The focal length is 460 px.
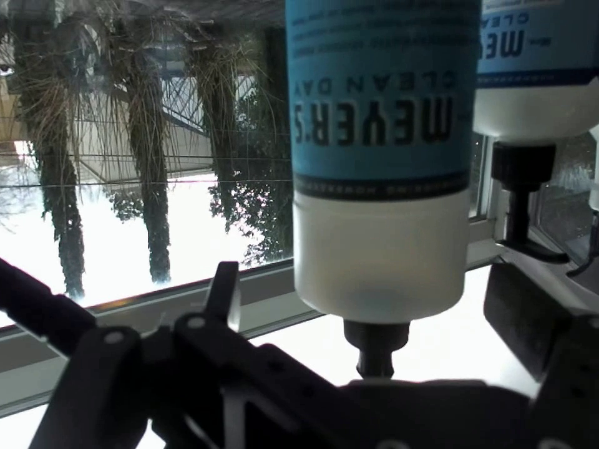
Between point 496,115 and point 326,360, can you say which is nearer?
point 496,115

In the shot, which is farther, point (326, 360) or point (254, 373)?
point (326, 360)

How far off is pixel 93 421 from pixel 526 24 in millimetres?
203

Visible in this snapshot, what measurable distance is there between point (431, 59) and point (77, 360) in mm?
116

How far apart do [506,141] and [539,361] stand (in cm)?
12.2

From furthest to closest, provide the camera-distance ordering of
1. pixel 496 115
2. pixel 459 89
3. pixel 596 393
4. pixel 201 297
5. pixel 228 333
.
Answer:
1. pixel 201 297
2. pixel 496 115
3. pixel 459 89
4. pixel 228 333
5. pixel 596 393

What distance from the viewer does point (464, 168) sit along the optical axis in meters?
0.145

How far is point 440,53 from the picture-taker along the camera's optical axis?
12.8 centimetres

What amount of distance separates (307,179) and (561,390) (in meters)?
0.088

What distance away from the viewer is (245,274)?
0.507m

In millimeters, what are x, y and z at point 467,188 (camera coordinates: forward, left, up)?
(151, -54, 12)

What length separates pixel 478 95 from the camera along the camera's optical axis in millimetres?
209

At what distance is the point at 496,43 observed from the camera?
0.646 ft

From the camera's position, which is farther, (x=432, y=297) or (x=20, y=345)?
(x=20, y=345)

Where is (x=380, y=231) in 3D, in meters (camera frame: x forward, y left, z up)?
(0.140, -0.024, -0.002)

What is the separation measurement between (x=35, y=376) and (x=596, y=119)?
1.429ft

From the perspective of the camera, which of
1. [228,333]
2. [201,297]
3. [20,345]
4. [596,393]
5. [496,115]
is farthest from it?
[201,297]

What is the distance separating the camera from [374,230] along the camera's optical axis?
0.140 m

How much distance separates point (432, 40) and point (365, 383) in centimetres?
9.1

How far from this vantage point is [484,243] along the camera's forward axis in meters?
0.702

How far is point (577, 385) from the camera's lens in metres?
0.089

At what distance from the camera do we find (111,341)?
103 millimetres

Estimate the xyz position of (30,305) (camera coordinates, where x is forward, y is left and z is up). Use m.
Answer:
(0.128, 0.078, -0.024)
